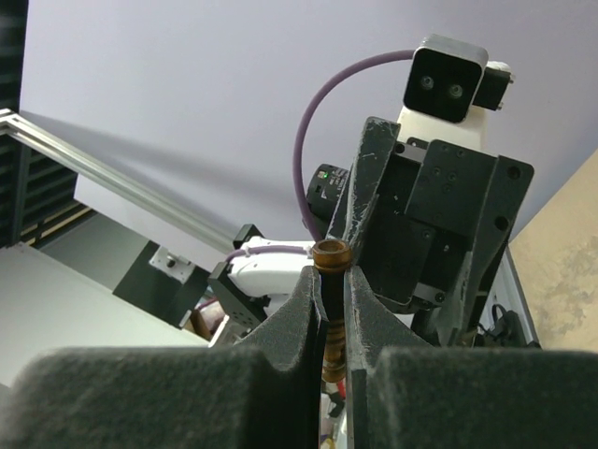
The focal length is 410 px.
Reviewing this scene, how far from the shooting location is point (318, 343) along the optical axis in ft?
0.25

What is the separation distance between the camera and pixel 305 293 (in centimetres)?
11.1

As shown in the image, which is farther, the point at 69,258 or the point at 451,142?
the point at 69,258

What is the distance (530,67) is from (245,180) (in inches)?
20.01

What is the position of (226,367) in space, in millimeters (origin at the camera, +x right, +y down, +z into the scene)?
(-6, 12, 34)

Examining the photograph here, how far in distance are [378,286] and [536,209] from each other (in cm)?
53.7

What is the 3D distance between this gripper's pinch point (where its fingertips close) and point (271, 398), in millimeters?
111

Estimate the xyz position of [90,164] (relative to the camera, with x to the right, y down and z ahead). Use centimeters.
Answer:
(-40.7, -11.8, 83.6)

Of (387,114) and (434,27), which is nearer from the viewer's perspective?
(434,27)

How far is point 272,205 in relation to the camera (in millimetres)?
791

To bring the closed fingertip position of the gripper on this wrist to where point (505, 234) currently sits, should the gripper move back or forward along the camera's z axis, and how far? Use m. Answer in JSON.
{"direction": "forward", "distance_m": 0.048}

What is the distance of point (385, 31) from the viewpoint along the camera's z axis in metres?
0.59

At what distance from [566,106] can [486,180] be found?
1.524ft

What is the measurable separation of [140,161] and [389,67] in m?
0.51

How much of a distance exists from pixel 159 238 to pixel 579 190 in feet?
2.94

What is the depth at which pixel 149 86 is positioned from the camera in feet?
2.44

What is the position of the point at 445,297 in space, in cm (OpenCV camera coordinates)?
(7.9, 4.0, 21.3)

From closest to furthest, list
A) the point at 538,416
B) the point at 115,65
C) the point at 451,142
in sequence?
1. the point at 538,416
2. the point at 451,142
3. the point at 115,65

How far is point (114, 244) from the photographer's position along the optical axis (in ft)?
12.52

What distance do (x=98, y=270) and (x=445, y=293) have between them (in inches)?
149.16

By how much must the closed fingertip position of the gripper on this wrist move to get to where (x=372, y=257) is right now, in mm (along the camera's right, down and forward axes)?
(31, 2, 92)

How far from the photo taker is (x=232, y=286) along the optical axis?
0.50m

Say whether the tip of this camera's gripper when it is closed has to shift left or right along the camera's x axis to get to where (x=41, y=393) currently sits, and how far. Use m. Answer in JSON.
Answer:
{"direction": "left", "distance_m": 0.033}

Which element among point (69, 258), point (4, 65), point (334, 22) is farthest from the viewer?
point (69, 258)

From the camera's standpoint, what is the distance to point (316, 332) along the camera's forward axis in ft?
0.29

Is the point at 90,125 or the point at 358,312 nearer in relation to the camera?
the point at 358,312

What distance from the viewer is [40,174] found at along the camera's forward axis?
3.23 metres
